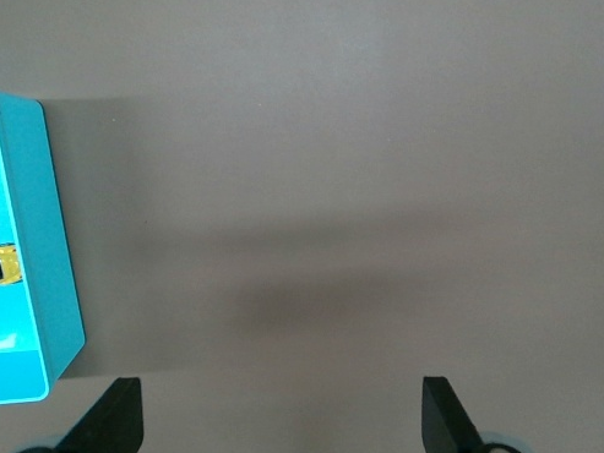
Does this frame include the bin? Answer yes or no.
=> yes
